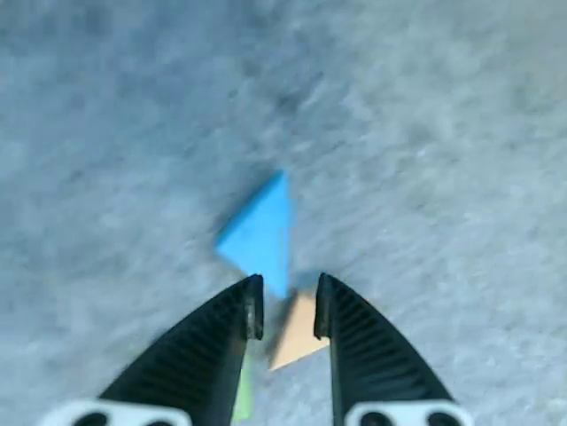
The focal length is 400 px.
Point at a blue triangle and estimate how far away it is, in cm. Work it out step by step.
Location: (252, 241)
Endpoints: (221, 231), (287, 234)
Size in pixels = sqrt((287 - 221)**2 + (234 - 231)**2) = 66 px
True size ~ 2.3 cm
Distance from the camera = focal length * true size / size in pixels = 400 * 2.3 / 66 = 13.9 cm
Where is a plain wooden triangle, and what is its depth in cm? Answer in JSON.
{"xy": [298, 342], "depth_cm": 15.4}
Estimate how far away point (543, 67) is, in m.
0.157
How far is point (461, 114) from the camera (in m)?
0.153
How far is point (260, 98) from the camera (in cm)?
13.4
